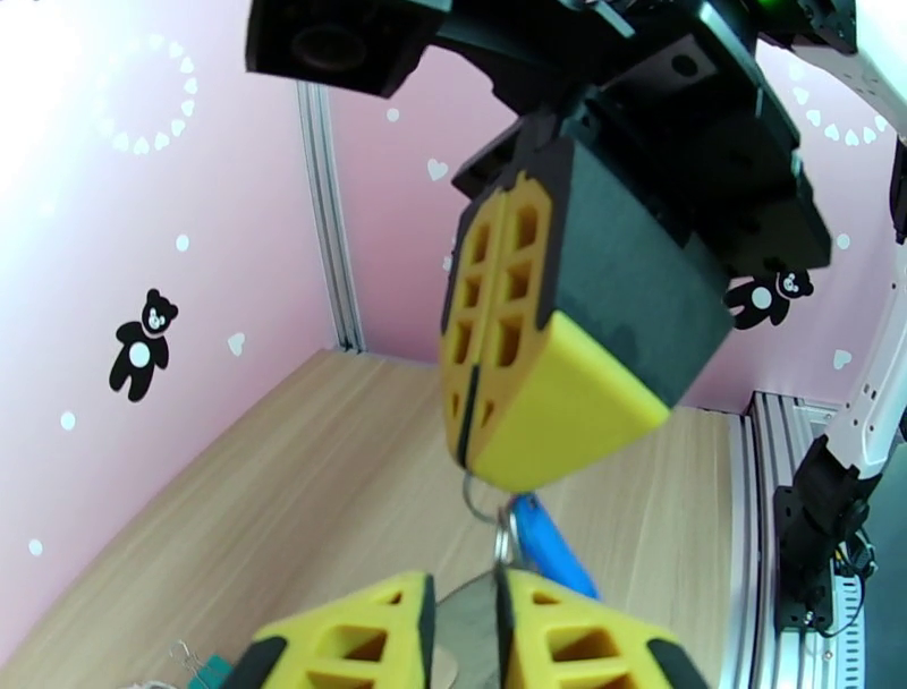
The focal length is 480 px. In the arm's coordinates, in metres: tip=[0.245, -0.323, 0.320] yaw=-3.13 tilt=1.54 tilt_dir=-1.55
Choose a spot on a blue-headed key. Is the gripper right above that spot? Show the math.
Blue-headed key: at (556, 550)
Going straight down, the gripper lands: below the picture
Error right in the picture ~ 0.018 m
Error up in the picture ~ 0.011 m
Picture right, in the arm's axes = (cos(yaw), sin(yaw)) = (cos(-3.13), sin(-3.13)) = (-1.000, -0.012)
Picture up, in the arm's axes = (-sin(yaw), cos(yaw)) = (0.012, -1.000)
Move = error right * picture right + error up * picture up = 0.018 * (-1.000, -0.012) + 0.011 * (0.012, -1.000) = (-0.018, -0.011) m
Goal = tip + move = (0.245, -0.323) + (-0.018, -0.011) = (0.227, -0.334) m
Length of the move = sqrt((-0.018)**2 + (-0.011)**2) = 0.021 m
Lined up (within 0.02 m)? 0.021 >= 0.02, so no
